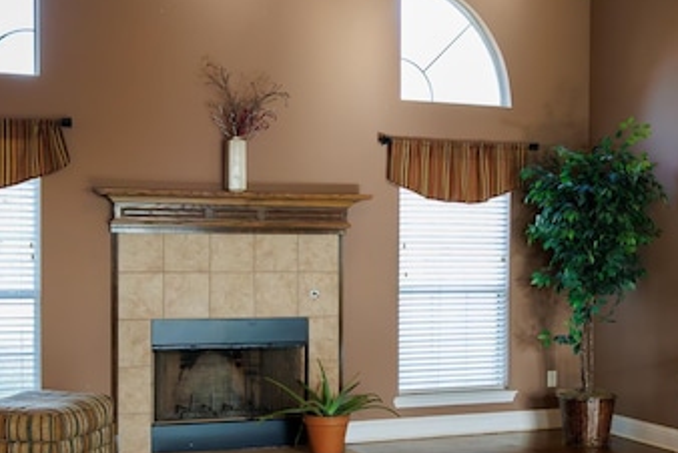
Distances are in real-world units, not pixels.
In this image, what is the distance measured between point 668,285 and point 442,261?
4.97 ft

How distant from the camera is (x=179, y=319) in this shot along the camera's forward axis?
6.55 meters

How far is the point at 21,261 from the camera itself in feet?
20.7

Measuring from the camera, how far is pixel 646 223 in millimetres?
6650

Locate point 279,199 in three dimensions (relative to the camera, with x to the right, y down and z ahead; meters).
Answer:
(-0.36, -0.17, 6.62)

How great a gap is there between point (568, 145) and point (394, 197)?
1.42m

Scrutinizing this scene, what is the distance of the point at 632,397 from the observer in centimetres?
710

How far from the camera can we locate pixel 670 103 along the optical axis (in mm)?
6816

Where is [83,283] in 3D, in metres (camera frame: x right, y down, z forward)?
(-1.51, 0.34, 6.36)

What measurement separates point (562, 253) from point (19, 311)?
3.36 metres

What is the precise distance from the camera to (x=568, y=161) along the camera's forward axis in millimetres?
6799

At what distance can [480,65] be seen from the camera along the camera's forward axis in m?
7.39

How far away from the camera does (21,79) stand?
20.6 feet

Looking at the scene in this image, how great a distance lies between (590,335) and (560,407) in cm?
54

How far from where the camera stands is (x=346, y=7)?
695cm

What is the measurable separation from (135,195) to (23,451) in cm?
171

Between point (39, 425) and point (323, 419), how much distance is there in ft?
5.92

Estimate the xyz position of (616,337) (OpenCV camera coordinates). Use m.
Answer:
(1.94, 0.78, 7.28)
